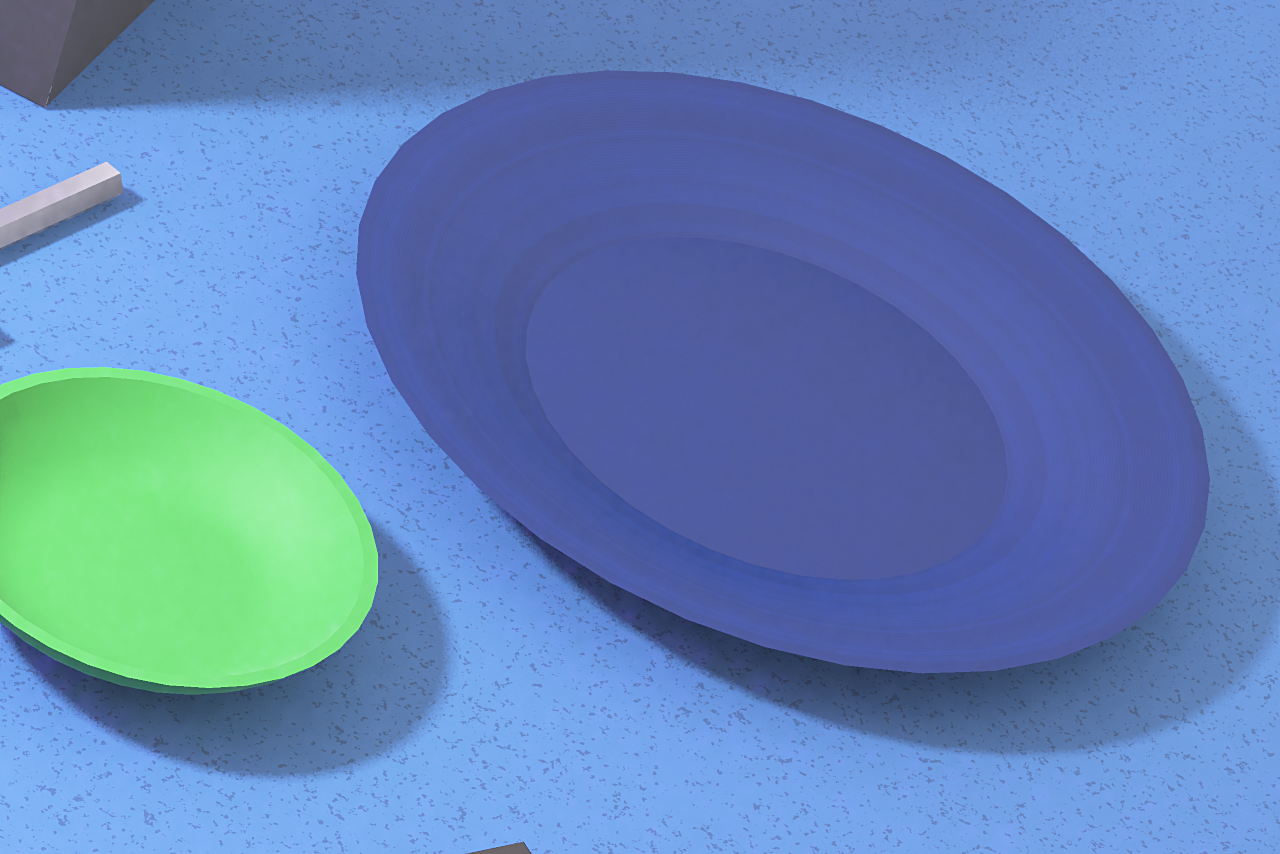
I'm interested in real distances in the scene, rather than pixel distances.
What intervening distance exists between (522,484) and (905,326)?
0.137 m

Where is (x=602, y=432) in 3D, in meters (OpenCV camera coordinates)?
(-0.008, 0.001, 1.054)

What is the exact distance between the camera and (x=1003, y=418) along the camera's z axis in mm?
1101

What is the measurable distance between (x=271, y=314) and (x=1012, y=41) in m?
0.255

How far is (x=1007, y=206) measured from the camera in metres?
1.140

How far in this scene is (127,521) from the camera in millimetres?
985

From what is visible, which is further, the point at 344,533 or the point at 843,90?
the point at 843,90

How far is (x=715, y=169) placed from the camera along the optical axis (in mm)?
1128

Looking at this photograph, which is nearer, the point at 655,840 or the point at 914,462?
the point at 655,840

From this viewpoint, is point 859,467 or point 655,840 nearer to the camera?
point 655,840

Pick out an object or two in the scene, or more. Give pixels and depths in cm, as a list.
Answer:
- plate (782, 371): 109.0 cm

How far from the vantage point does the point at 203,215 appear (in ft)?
3.526

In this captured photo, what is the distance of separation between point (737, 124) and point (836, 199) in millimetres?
29

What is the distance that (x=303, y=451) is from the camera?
0.995m

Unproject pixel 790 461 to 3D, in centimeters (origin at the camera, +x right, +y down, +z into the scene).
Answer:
(3.3, 0.7, 106.6)

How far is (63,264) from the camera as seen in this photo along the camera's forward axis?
3.435 feet

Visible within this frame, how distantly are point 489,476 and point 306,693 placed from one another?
68 mm

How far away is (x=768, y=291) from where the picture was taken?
1.111m
